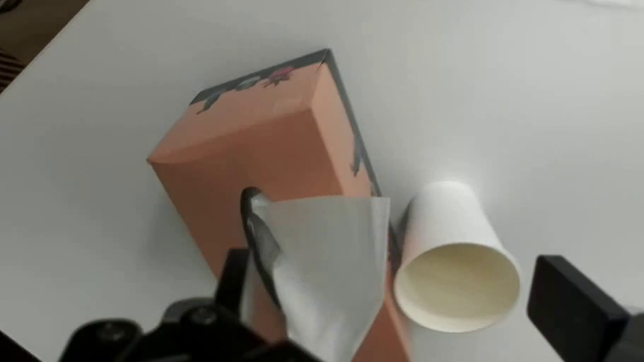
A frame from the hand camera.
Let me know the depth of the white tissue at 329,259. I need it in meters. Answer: 0.304 m
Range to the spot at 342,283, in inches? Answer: 11.6 in
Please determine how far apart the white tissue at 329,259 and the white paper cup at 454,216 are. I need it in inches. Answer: 5.2 in
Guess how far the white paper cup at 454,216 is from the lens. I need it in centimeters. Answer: 39.5 cm
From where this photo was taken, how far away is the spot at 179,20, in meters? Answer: 0.411 m
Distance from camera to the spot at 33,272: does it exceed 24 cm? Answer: Yes
